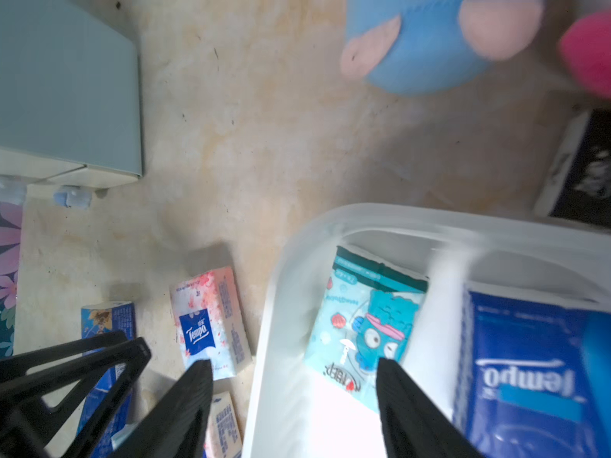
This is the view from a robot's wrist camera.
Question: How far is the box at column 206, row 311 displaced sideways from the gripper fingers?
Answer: Best guess: 0.057 metres to the left.

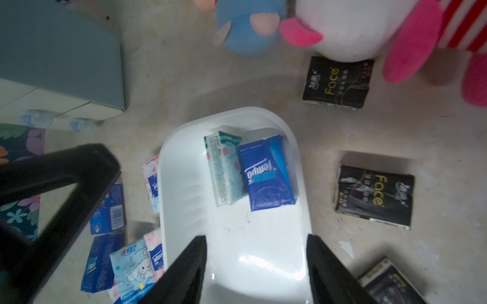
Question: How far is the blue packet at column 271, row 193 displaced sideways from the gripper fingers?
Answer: Best guess: 0.022 metres to the right.

